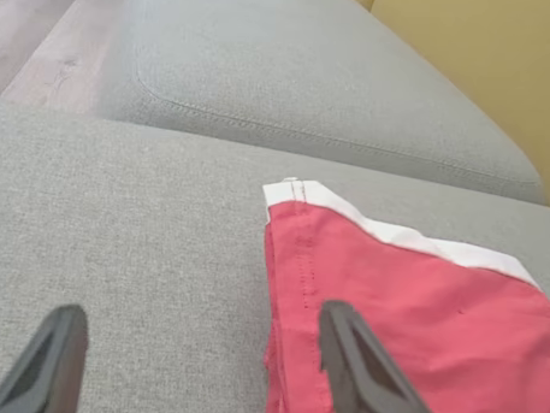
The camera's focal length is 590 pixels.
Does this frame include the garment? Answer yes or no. yes
